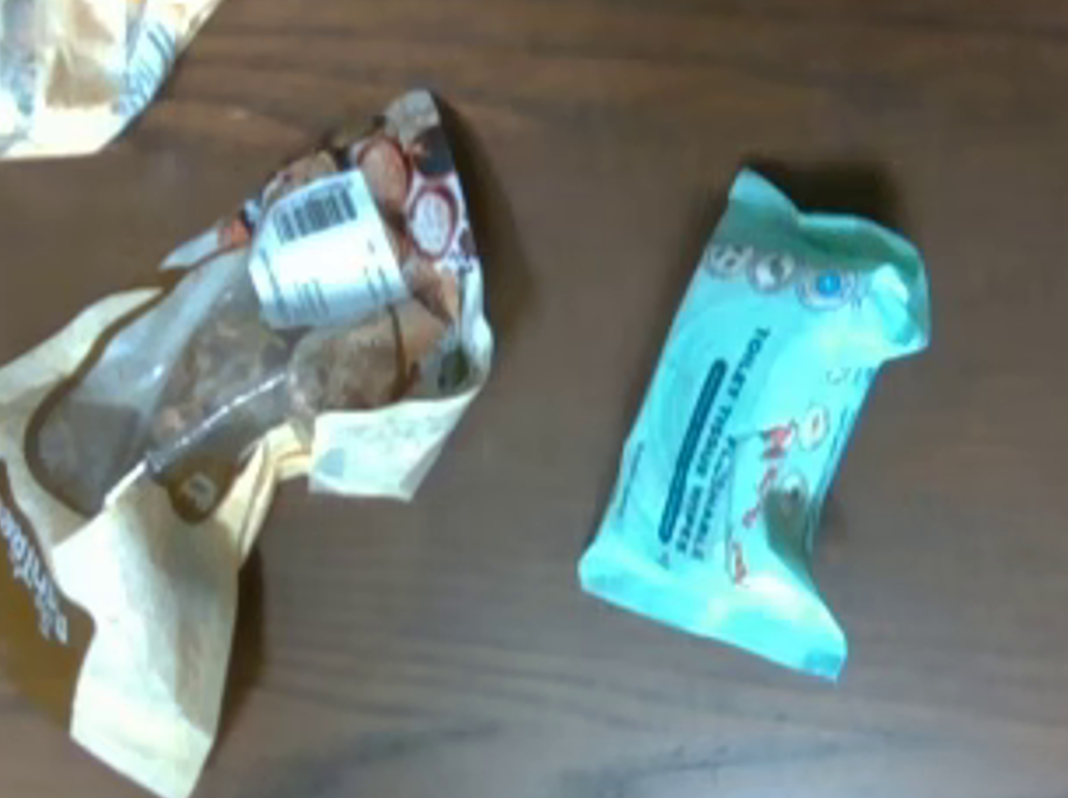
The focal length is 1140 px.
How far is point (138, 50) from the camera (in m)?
0.35
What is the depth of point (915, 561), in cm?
31.9
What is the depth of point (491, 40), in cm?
34.3
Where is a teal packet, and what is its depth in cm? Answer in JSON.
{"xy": [810, 292], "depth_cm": 27.9}
